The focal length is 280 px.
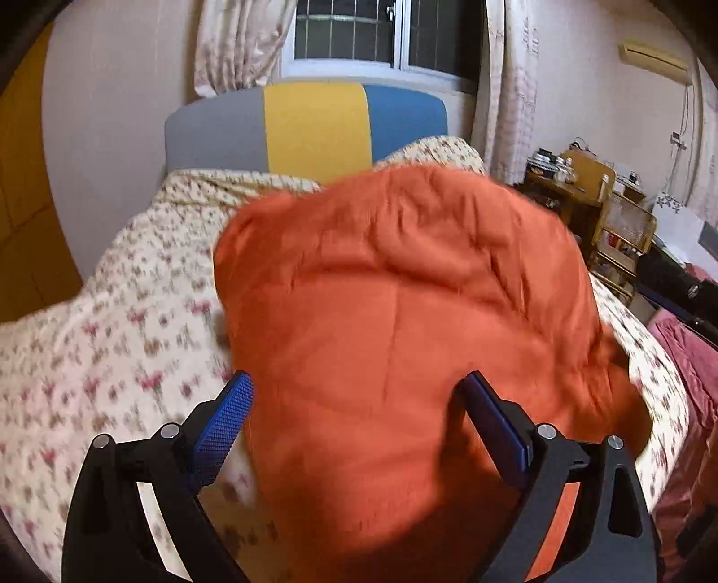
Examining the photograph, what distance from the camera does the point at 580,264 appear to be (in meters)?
0.136

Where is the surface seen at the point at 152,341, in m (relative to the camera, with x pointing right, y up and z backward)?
(-0.254, -0.051, -0.270)

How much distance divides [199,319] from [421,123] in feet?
3.579

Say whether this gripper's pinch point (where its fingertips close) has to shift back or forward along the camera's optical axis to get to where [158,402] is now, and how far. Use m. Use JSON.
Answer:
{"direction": "forward", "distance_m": 0.082}

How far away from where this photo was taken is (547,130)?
1.320 meters

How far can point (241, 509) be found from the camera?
0.153 metres

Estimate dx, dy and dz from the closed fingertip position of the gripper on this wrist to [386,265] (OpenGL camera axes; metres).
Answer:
(0.014, 0.052, -0.006)

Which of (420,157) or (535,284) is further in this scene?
(420,157)

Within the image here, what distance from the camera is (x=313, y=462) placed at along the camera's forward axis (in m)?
0.093

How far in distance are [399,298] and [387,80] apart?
1.430 metres

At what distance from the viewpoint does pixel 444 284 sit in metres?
0.134

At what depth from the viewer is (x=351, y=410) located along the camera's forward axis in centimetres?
10.3

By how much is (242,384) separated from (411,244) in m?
0.101

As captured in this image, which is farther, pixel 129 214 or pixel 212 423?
pixel 129 214

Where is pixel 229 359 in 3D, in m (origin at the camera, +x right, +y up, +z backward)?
(-0.137, -0.062, -0.267)

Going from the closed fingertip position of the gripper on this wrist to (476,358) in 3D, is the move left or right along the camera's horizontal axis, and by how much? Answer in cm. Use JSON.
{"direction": "right", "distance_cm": 5.5}

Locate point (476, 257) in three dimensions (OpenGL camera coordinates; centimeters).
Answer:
(6.1, 2.2, -13.4)

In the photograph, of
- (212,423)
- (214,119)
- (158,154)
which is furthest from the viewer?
(158,154)

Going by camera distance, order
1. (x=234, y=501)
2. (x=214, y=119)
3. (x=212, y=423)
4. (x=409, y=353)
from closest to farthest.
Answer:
(x=212, y=423) < (x=409, y=353) < (x=234, y=501) < (x=214, y=119)

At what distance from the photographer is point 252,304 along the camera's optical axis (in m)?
0.151

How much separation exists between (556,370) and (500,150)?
4.758 feet

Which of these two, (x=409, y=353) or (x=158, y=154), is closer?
(x=409, y=353)

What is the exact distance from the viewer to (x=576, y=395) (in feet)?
0.364

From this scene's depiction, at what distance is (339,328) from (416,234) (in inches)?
2.40

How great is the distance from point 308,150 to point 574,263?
929 millimetres

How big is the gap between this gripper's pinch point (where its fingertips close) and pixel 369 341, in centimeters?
2.1

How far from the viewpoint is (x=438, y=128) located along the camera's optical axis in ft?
3.238
